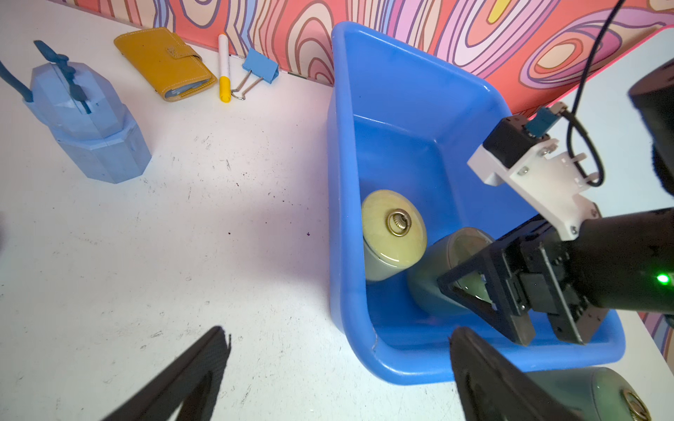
Does the blue bottle-shaped lamp at (71,98) fall inside the left half of the frame? -> yes
Should a centred tool travel towards or away from the right side of the frame to grab the blue bottle-shaped lamp at (71,98)? -> away from
